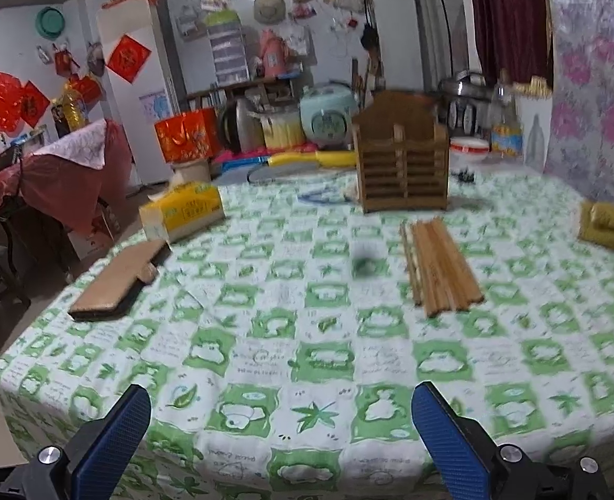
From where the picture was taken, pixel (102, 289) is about thirty-three centimetres away.
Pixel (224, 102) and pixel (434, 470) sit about two hundred fifty-three centimetres from each other.
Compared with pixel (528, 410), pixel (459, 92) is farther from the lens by seventy-nine centimetres.
